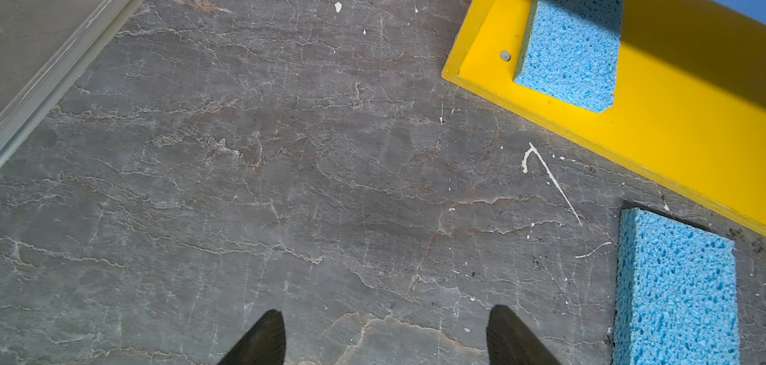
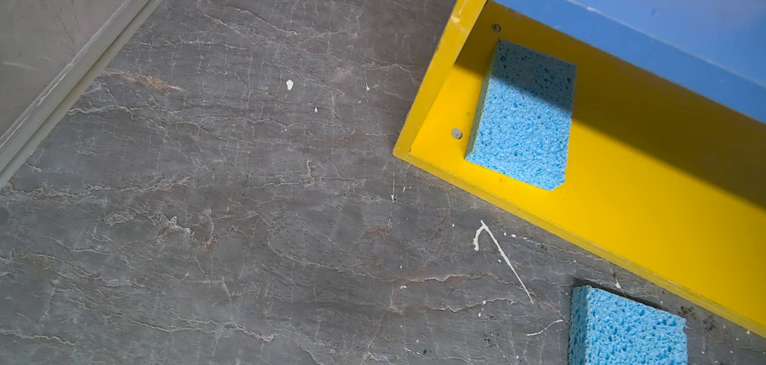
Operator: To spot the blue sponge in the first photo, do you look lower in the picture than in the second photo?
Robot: No
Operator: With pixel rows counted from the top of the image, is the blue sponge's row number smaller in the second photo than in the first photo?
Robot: No
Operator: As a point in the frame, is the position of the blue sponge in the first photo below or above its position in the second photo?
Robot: Above
